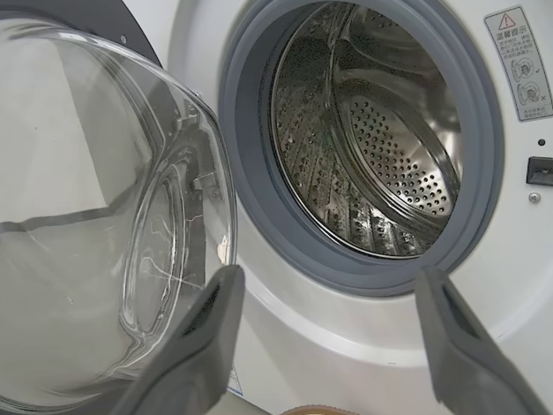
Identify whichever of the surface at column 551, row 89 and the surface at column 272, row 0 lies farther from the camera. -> surface at column 272, row 0
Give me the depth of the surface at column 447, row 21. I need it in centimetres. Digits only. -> 32.6
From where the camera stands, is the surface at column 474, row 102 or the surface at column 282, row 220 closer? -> surface at column 474, row 102
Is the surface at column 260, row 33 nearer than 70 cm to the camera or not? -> Yep.
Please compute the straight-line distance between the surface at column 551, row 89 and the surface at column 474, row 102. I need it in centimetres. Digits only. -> 5.6
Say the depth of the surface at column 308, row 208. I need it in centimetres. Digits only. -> 62.1
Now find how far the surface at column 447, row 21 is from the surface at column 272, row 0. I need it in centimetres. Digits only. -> 17.8
